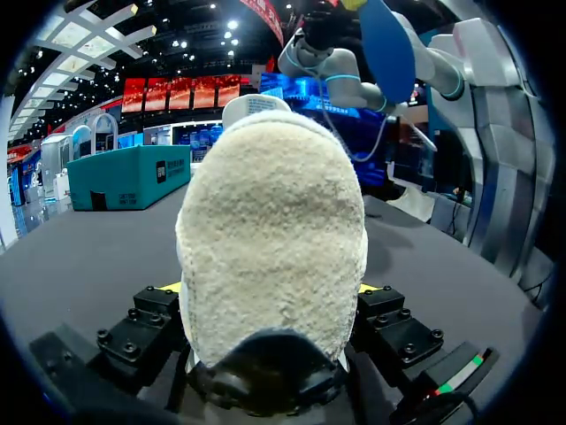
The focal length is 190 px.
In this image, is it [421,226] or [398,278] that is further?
[421,226]

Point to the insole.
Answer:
(386,42)

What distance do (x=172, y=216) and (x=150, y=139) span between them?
18.695 ft

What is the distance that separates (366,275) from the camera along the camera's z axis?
0.171m

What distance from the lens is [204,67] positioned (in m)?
3.849

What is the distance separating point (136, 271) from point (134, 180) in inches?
10.01

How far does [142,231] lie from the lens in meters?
0.242

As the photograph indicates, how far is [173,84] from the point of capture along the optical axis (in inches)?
150.54

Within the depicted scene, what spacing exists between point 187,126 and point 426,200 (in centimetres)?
550.2

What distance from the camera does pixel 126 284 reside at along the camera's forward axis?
13.0 centimetres

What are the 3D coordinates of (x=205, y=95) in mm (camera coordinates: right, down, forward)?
(-1995, -3246, 4195)

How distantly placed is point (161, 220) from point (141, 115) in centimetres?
595.7

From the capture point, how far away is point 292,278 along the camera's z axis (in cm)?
4.6

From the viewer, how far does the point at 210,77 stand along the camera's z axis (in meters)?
4.015

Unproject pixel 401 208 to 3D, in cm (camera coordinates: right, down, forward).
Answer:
(139.3, -4.0, 176.3)

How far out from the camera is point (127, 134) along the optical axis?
154.53 inches

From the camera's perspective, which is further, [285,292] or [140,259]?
[140,259]

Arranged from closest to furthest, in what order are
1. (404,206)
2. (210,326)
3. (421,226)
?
(210,326) < (421,226) < (404,206)
